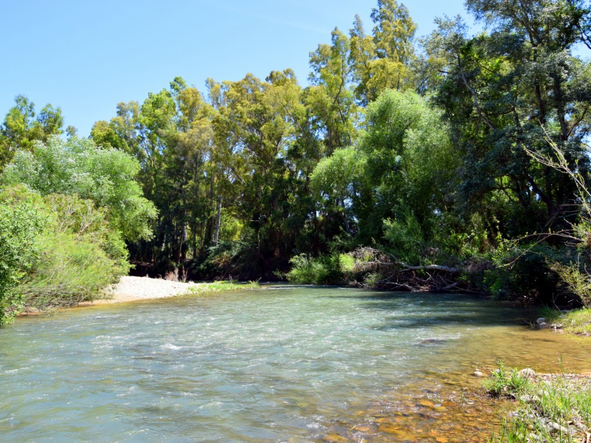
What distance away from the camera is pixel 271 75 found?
146 ft

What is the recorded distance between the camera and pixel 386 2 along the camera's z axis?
41.2 meters

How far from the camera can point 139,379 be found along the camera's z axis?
686cm

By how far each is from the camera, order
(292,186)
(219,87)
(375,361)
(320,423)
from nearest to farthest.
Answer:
(320,423) < (375,361) < (292,186) < (219,87)

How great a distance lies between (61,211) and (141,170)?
2950 centimetres

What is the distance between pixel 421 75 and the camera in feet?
81.1

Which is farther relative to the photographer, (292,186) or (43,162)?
(292,186)

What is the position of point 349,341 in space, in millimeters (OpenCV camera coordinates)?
(1209, 2687, 9718)

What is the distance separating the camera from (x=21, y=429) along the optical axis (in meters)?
4.90

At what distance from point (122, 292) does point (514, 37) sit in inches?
888

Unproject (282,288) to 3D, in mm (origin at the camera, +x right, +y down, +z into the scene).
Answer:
(-791, 4164, 26928)

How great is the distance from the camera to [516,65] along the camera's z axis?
20.4 m

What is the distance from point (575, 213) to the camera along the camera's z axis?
54.7 ft

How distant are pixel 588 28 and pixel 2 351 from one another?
22933 mm

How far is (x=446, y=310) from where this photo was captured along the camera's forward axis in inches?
577

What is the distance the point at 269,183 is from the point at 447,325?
33.1m

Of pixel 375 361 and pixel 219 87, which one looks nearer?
pixel 375 361

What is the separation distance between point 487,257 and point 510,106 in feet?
23.8

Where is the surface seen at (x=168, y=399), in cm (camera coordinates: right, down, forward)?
(-170, 239, 589)

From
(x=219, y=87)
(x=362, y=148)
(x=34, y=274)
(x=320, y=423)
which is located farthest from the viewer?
(x=219, y=87)

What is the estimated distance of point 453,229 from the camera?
2523 centimetres

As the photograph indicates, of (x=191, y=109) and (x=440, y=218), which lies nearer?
(x=440, y=218)

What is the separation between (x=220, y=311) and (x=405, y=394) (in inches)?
415
